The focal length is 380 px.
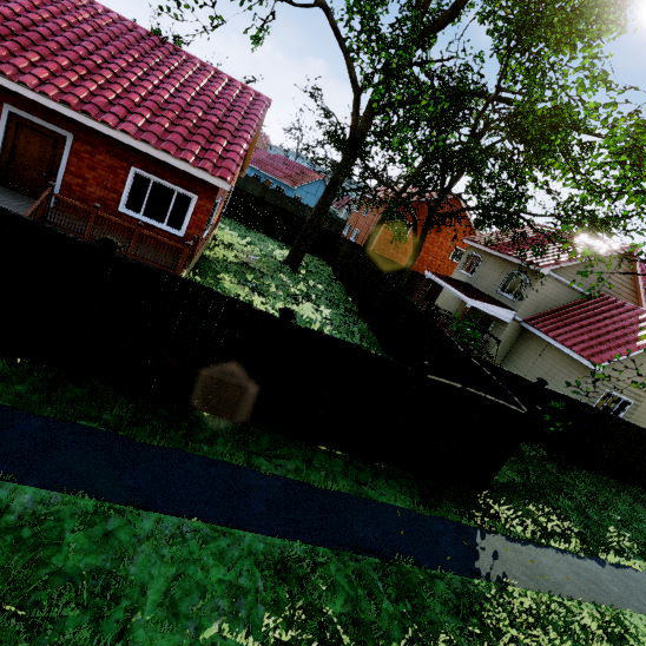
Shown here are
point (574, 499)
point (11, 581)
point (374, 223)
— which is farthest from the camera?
point (374, 223)

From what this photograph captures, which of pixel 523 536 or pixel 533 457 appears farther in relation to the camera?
pixel 533 457

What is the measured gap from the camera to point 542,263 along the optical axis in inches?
817

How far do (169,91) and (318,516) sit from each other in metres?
13.1

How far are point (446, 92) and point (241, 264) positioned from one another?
12.3m

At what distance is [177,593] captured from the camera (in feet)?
14.9

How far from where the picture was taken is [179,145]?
10.8m

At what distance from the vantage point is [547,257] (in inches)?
853

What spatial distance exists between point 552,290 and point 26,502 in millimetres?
24022

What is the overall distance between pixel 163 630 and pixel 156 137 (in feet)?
36.4

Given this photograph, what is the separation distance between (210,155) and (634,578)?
15756mm

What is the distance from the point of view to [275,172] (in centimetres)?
5417

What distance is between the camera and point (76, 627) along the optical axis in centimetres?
387

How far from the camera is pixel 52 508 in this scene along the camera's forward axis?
15.2 ft

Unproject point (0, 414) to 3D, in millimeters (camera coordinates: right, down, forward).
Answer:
(-4639, 1297, 5448)

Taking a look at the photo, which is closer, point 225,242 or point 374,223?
point 225,242

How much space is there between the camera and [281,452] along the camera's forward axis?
7.50m

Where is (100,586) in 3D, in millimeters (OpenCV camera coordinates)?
(-2450, 2888, 4251)

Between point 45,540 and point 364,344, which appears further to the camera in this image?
point 364,344

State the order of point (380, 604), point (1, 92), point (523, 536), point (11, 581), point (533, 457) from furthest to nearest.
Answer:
point (533, 457) > point (1, 92) > point (523, 536) > point (380, 604) > point (11, 581)

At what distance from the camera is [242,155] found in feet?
39.4

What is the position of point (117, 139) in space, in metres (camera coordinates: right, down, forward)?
(-5.95, -5.33, 10.68)

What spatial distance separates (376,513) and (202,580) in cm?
353
